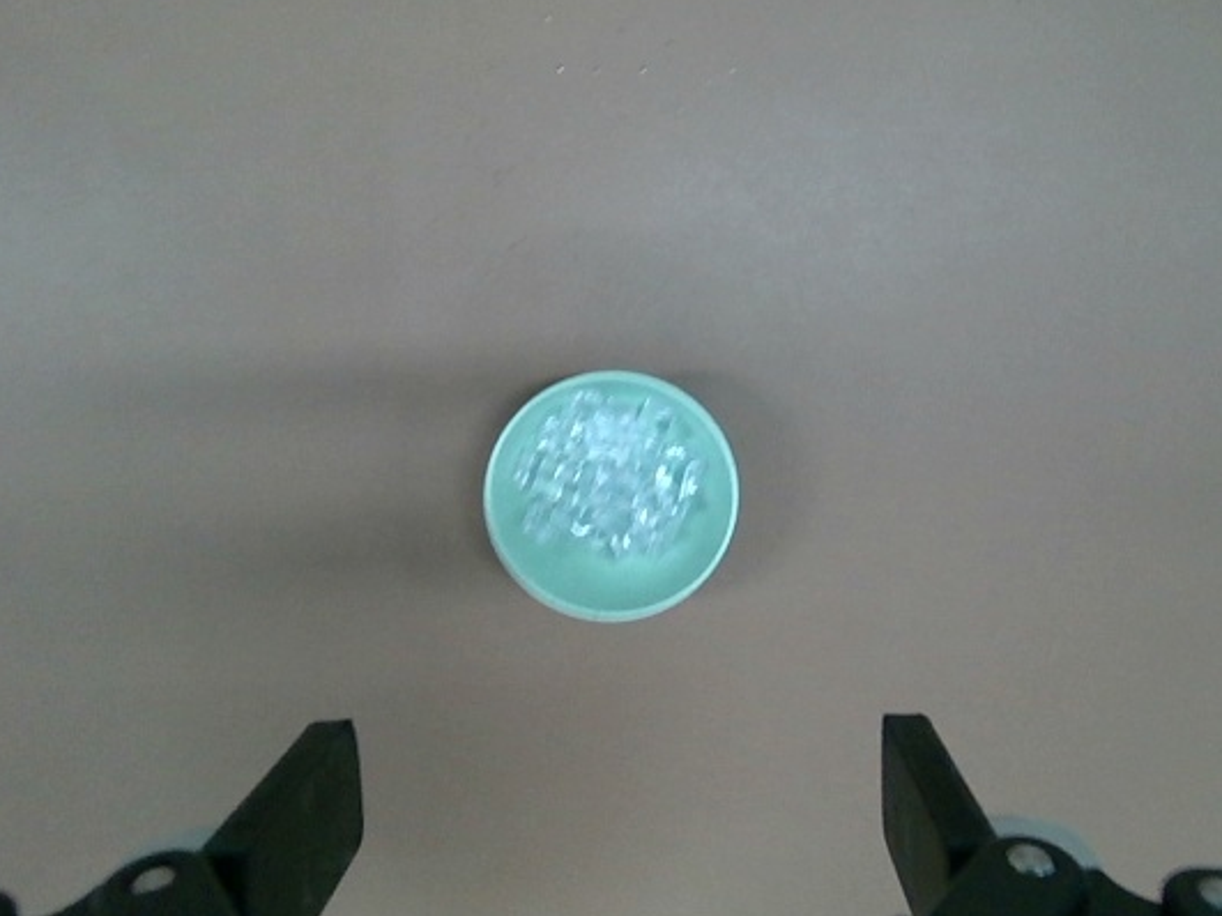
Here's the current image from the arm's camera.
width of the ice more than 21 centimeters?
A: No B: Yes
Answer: A: No
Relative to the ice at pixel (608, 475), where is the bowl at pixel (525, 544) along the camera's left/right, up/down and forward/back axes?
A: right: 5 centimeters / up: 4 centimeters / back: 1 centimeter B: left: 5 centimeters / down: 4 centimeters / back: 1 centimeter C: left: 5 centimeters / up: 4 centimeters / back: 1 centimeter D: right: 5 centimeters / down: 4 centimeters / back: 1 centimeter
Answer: B: left: 5 centimeters / down: 4 centimeters / back: 1 centimeter
